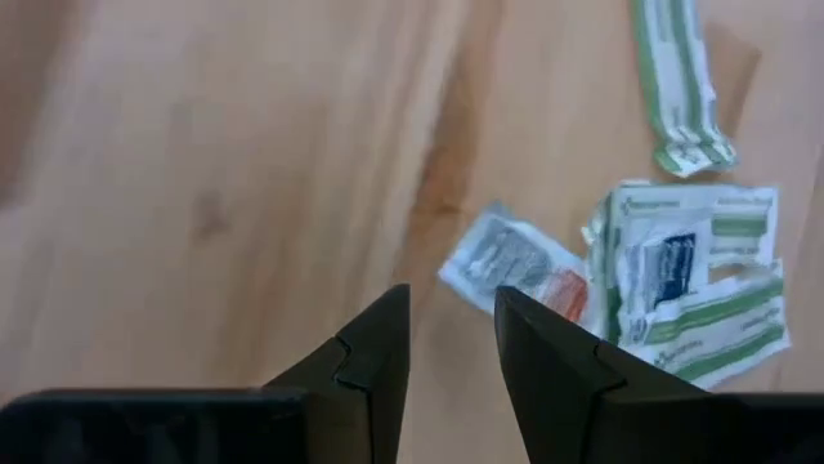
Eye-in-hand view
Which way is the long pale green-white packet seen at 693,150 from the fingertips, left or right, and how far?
9.4 centimetres to the right, roughly.
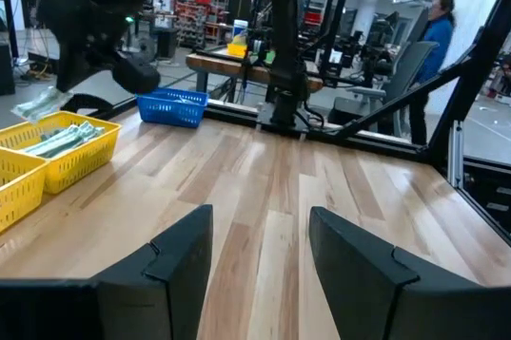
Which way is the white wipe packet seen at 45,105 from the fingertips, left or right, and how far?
27.6 centimetres to the left, roughly.
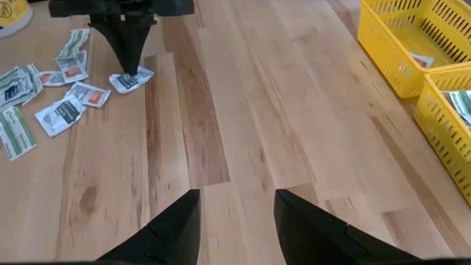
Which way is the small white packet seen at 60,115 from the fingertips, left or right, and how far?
21.4 centimetres to the left, roughly.
